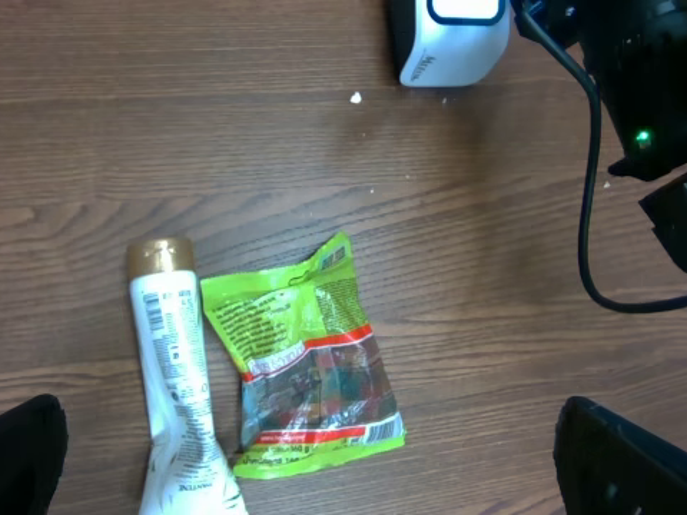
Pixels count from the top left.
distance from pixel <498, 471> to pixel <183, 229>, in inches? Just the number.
13
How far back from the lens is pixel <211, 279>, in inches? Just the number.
13
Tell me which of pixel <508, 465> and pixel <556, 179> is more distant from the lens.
pixel <556, 179>
